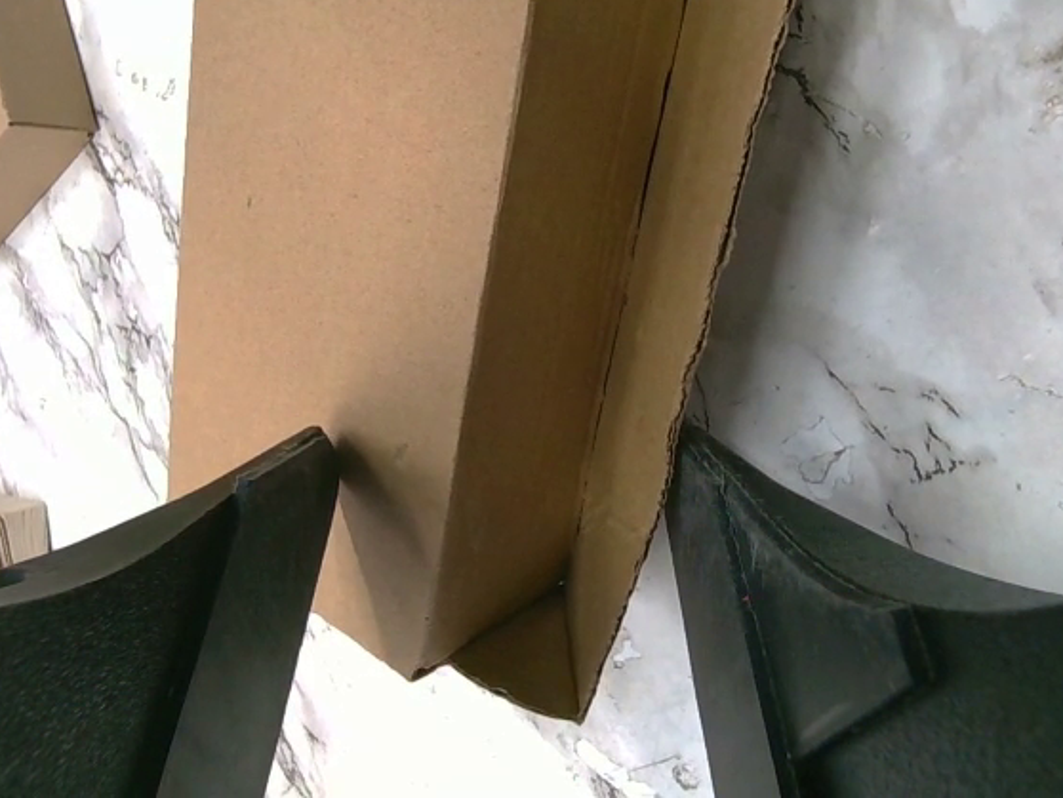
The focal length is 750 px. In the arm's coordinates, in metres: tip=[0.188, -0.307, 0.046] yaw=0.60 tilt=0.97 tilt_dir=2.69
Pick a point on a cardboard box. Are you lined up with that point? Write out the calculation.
Cardboard box: pixel (437, 269)
Going straight down, the gripper lands at: (498, 443)
Gap right in the image ≈ 0.002 m
Gap up in the image ≈ 0.034 m
Image right, in the arm's axes = (cos(yaw), sin(yaw)) = (cos(0.60), sin(0.60)) = (0.825, 0.565)
Image up, in the arm's axes = (-sin(yaw), cos(yaw)) = (-0.565, 0.825)
Move = gap right * image right + gap up * image up = 0.002 * (0.825, 0.565) + 0.034 * (-0.565, 0.825) = (-0.018, 0.029) m
New position = tip + move = (0.188, -0.307) + (-0.018, 0.029) = (0.170, -0.278) m
Length of the move = sqrt((-0.018)^2 + 0.029^2) = 0.034 m
Lined up (within 0.02 m)? 0.034 >= 0.02, so no
